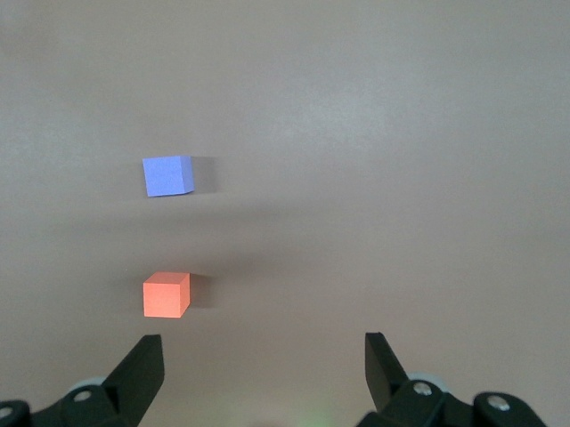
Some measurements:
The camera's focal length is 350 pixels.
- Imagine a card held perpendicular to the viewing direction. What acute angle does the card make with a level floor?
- 9 degrees
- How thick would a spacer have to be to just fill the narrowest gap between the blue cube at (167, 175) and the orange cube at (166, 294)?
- 139 mm
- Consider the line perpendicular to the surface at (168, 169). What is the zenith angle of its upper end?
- 1 degree
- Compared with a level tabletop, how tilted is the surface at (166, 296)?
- 3 degrees
